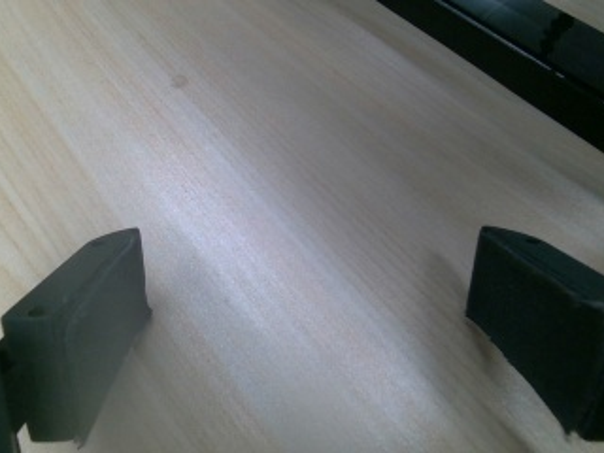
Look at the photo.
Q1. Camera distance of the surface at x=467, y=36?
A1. 0.145 m or so.

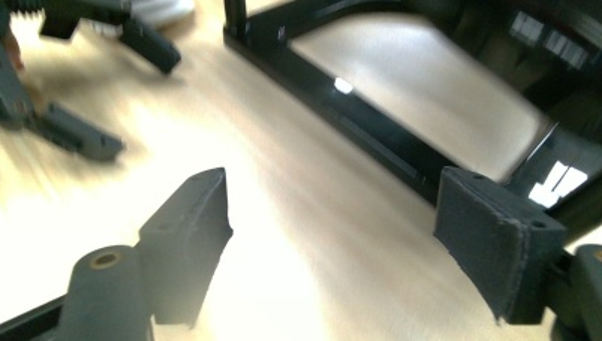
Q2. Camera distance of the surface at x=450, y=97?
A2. 0.234 m or so.

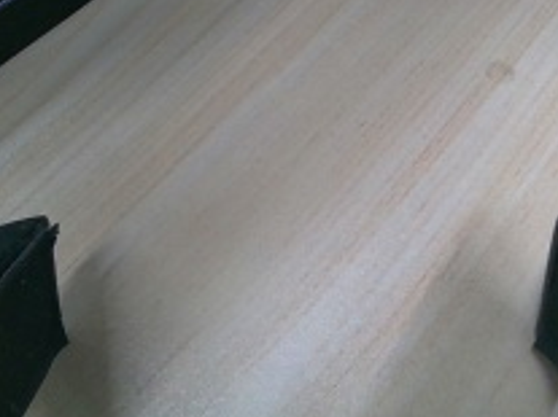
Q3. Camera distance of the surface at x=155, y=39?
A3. 0.131 m or so.

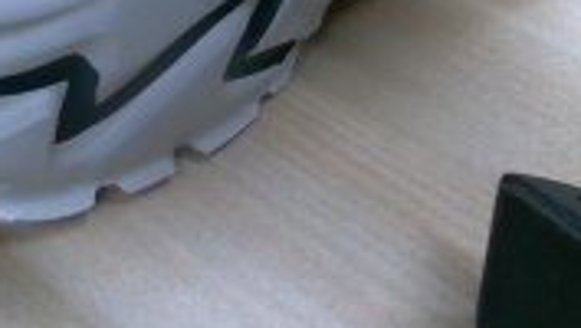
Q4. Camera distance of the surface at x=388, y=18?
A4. 0.135 m or so.

